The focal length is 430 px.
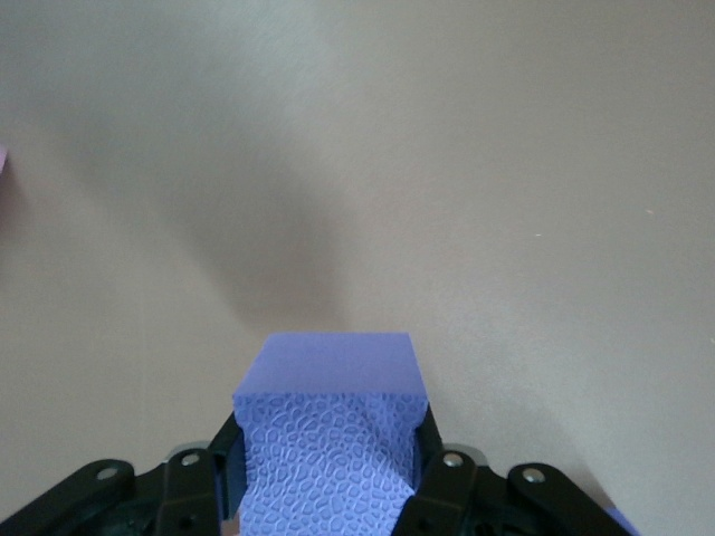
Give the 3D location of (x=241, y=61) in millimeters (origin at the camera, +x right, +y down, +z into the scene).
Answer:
(-74, -131, 268)

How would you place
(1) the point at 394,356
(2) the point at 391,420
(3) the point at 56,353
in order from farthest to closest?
(3) the point at 56,353 → (1) the point at 394,356 → (2) the point at 391,420

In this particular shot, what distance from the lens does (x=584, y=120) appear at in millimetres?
272

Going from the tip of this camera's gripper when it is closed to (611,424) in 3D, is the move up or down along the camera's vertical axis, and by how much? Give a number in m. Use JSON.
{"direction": "down", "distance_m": 0.044}

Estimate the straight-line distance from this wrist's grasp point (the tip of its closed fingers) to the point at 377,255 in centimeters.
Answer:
14.2

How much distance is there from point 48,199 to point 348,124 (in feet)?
0.659

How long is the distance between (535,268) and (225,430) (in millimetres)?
224

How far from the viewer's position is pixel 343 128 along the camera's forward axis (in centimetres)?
27.3

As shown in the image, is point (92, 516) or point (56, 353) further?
point (56, 353)

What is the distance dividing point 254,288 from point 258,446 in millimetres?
167

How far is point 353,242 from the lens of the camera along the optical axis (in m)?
0.283

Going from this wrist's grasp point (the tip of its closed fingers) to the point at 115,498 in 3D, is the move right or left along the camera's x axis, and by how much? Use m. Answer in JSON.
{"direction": "left", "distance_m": 0.048}

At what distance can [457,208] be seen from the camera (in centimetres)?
28.0

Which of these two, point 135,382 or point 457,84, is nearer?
point 457,84

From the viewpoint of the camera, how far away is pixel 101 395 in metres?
0.298

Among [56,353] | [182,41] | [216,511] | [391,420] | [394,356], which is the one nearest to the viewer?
[216,511]

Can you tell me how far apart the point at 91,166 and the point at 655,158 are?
36.3 cm

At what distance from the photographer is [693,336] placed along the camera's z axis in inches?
11.45

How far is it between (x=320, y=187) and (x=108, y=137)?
13.8 centimetres

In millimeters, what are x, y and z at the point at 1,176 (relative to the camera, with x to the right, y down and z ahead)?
(-233, -62, 278)

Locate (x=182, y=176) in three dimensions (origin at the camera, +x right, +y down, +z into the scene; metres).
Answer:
(-0.115, -0.062, 0.277)

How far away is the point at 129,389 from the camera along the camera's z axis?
0.297 meters

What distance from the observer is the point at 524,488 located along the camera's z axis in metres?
0.103

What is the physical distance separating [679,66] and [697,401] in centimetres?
22.2

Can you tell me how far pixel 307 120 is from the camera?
27.3 cm

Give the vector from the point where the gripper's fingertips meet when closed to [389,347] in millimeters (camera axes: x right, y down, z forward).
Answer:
(22, -31, 15)
